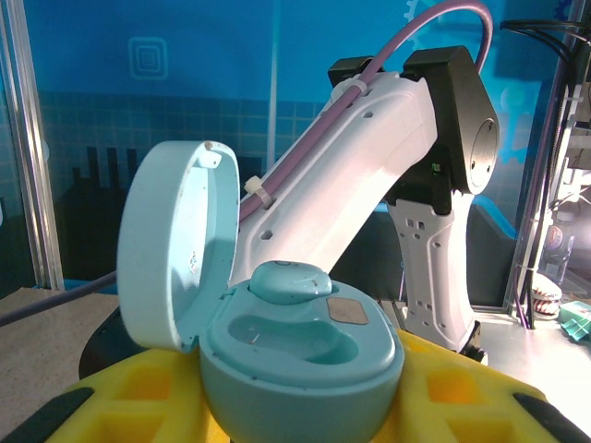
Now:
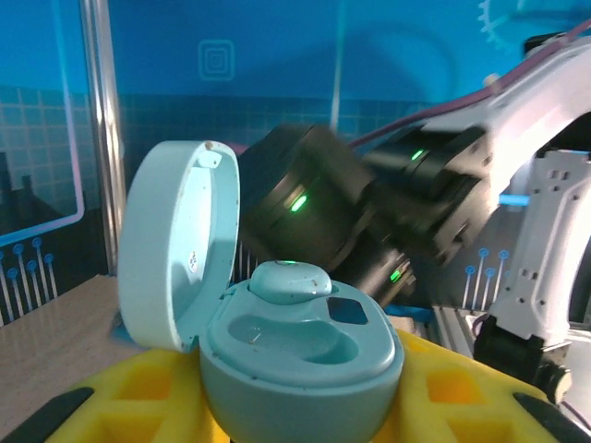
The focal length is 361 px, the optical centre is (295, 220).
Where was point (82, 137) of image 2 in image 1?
out of view
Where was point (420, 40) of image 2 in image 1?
[352, 45]
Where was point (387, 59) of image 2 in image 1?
[321, 62]
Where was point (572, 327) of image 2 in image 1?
[493, 311]
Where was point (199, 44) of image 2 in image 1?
[128, 41]
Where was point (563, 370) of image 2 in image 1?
[482, 353]
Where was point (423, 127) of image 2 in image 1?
hidden
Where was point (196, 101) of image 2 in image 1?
[128, 101]
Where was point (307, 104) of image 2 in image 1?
[245, 105]
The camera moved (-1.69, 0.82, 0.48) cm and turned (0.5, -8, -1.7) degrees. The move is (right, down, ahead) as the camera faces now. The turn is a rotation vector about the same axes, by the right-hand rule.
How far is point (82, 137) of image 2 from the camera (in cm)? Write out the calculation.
Same point in image 1: out of view, so can't triangulate
Estimated depth ≈ 75.0 cm
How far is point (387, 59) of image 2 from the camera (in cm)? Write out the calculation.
Same point in image 1: (321, 62)
Lens distortion: small
Corrected for the turn = (321, 62) rotated by (-0.5, 8, 1.7) degrees = (377, 64)
Shift in x = 377 - 387 = -10 px
Pixels from centre = 377 - 295 = 82 px
Depth = (focal length · move right - pixels from centre · move ahead) / shift = (361 · (-1.69) - 82 · 0.48) / (-10) = (-610.09 - 39.36) / (-10) = -649.45 / (-10) = 64.9 cm
